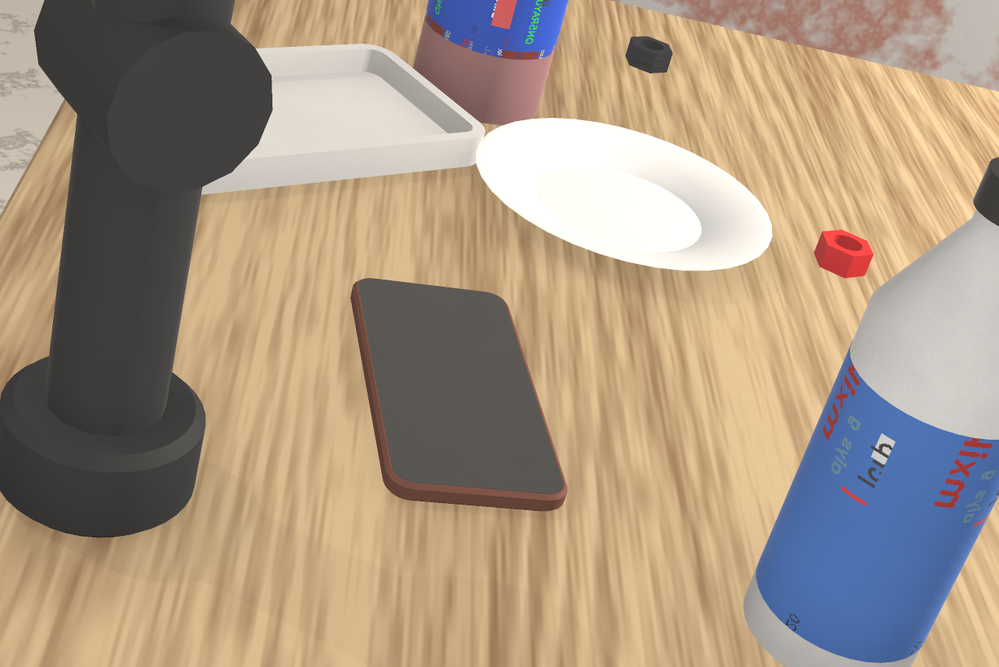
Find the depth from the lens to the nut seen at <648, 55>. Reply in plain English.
In this image, the depth of the nut seen at <648, 55> is roughly 1022 mm.

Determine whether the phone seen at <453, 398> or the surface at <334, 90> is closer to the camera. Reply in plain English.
Of the surface at <334, 90> and the phone seen at <453, 398>, the one nearer the lens is the phone seen at <453, 398>.

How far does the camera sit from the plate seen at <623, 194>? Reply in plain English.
The distance between the lens and the plate seen at <623, 194> is 855 mm.

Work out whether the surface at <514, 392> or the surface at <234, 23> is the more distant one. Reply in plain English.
Given the surface at <514, 392> and the surface at <234, 23>, the farther one from the lens is the surface at <234, 23>.

